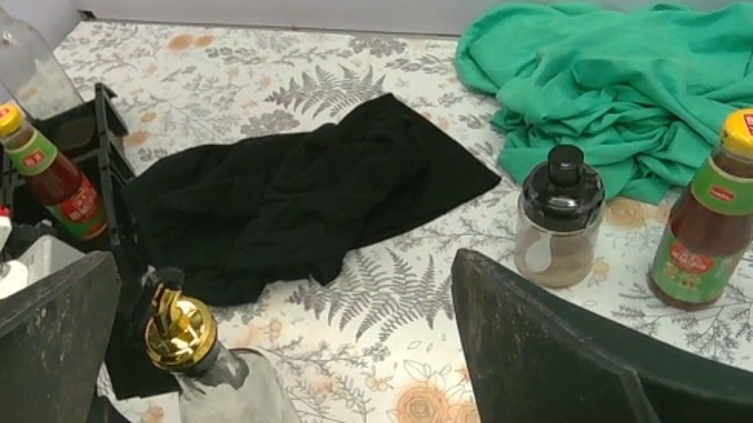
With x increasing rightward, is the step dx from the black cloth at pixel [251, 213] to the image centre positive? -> Yes.
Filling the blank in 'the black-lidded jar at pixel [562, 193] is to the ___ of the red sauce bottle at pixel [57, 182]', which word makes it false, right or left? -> Left.
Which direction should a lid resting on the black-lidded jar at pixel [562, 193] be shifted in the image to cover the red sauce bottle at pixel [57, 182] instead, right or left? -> Left.
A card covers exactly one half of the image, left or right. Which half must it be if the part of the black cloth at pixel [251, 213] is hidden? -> Left.
